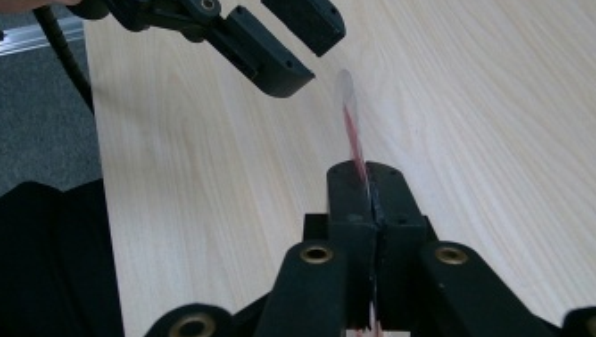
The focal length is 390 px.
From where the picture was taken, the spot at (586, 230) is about 10.9 inches away.
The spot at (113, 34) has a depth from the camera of 14.8 inches.
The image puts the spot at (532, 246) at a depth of 10.8 inches.
